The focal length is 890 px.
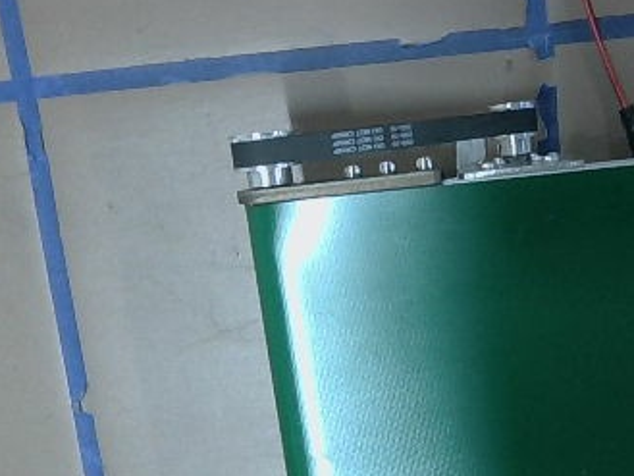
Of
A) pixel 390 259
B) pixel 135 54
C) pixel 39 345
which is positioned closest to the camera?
pixel 390 259

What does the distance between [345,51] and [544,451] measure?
0.198 m

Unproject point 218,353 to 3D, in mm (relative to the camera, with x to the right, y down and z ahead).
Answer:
(-48, 57, 445)

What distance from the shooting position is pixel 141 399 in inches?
17.93

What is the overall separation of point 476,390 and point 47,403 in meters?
0.228

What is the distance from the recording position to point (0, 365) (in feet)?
1.526

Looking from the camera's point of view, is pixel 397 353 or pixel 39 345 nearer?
pixel 397 353

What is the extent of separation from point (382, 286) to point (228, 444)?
147 mm

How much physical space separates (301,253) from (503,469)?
121mm

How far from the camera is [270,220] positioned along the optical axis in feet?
1.173

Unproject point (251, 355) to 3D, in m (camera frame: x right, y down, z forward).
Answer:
(-0.032, 0.058, 0.442)

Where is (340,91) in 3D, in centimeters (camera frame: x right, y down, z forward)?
(1.1, -6.7, 41.5)

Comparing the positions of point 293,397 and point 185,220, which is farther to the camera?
point 185,220

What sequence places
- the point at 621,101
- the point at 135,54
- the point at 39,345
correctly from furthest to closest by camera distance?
the point at 39,345, the point at 135,54, the point at 621,101

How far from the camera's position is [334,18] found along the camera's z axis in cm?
41.1

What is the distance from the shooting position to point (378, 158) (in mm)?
359

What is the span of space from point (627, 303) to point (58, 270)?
0.886 feet

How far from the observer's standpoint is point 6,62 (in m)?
0.440

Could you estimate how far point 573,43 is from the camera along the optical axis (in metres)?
0.394

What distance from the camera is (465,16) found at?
0.401m

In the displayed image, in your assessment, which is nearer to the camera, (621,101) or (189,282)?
(621,101)

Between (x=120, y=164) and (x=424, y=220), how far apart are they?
16.4 cm

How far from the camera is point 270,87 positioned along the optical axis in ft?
1.380
